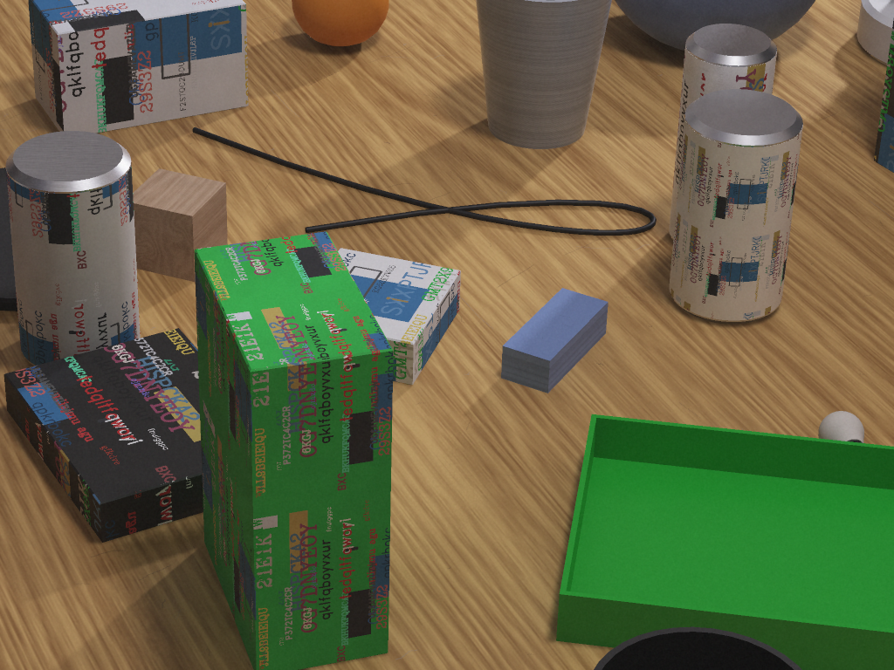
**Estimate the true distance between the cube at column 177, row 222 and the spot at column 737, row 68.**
0.33 meters

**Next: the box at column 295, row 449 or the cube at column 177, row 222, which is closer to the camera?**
The box

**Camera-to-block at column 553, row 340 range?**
1.28 meters

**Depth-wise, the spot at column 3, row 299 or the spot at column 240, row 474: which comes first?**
The spot at column 240, row 474

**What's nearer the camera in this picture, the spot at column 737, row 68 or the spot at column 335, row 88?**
The spot at column 737, row 68

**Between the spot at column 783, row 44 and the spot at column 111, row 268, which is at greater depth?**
The spot at column 783, row 44

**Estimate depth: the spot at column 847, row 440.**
1.22 meters

